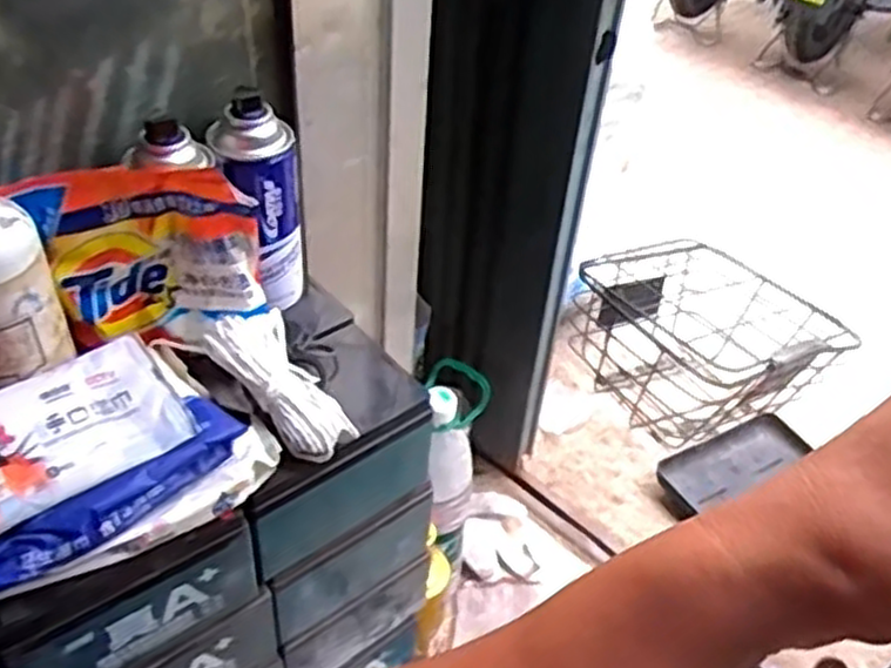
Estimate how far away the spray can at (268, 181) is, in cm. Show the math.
Endpoints: (228, 102), (303, 293)
Real size ≈ 14.3 cm
Apparent size = √((303 - 228)² + (293 - 102)²) = 205 px
Focal length ≈ 870 px
Depth = focal length · real size / apparent size = 870 · 14.3 / 205 = 60.7 cm
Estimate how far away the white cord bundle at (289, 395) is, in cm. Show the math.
Endpoints: (227, 315), (324, 461)
Real size ≈ 11.4 cm
Apparent size = √((324 - 227)² + (461 - 315)²) = 175 px
Depth = focal length · real size / apparent size = 870 · 11.4 / 175 = 56.7 cm
